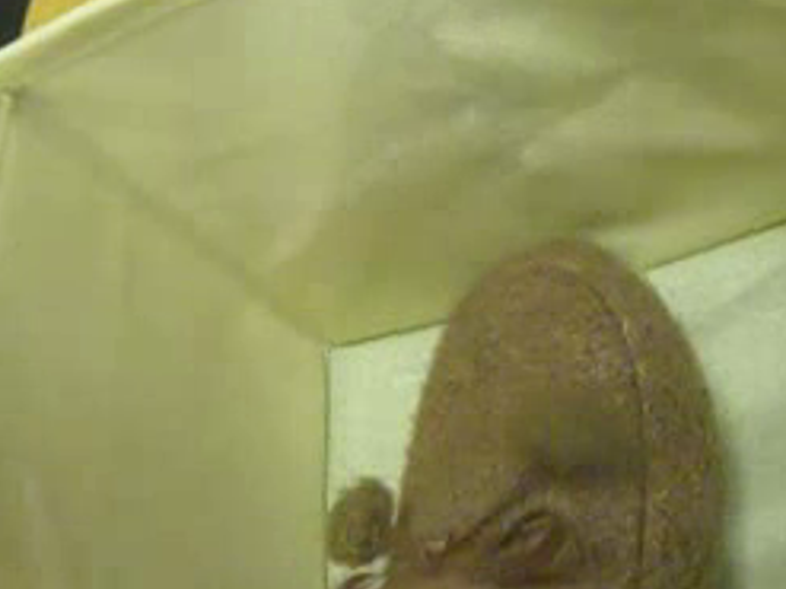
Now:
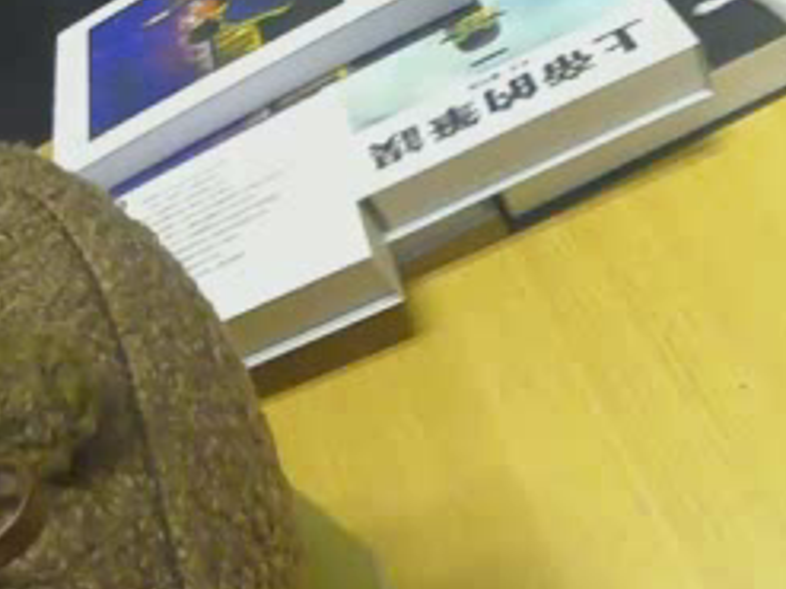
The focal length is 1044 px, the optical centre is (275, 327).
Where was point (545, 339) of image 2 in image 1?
out of view
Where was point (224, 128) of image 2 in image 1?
out of view
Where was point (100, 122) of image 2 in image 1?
out of view
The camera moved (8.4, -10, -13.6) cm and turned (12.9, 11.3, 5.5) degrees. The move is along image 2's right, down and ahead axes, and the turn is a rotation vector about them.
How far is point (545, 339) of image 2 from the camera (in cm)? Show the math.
Same point in image 1: out of view, so can't triangulate
Estimated depth ≈ 43.9 cm
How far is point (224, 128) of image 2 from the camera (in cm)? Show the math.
Same point in image 1: out of view, so can't triangulate
Estimated depth ≈ 52.4 cm
